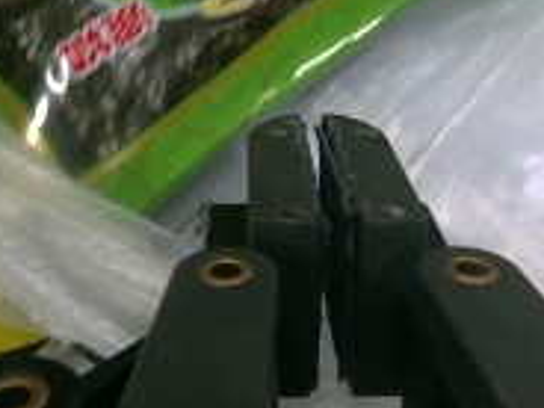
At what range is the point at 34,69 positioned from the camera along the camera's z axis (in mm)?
129

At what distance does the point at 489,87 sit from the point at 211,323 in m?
0.087

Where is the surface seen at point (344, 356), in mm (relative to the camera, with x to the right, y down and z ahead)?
(9, 19, 82)

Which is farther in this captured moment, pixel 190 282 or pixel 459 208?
pixel 459 208

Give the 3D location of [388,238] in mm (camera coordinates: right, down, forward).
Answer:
(14, 4, 76)

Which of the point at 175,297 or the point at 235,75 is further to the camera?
the point at 235,75

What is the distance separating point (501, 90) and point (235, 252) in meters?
0.077

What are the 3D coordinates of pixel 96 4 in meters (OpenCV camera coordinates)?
(-0.037, -0.042, 0.133)

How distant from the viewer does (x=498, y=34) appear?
13.1 cm

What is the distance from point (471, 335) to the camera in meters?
0.062

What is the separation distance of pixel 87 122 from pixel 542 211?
0.087 metres

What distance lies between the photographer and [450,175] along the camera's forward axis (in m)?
0.123

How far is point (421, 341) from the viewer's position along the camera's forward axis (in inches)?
2.77

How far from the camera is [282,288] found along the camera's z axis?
0.260ft

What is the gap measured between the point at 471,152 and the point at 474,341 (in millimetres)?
69

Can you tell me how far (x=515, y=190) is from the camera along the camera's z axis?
0.392 ft

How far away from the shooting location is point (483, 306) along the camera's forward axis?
0.067m

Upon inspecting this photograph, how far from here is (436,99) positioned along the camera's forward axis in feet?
0.422

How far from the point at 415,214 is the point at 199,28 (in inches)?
2.70

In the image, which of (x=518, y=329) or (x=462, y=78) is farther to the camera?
(x=462, y=78)

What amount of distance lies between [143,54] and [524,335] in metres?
0.091
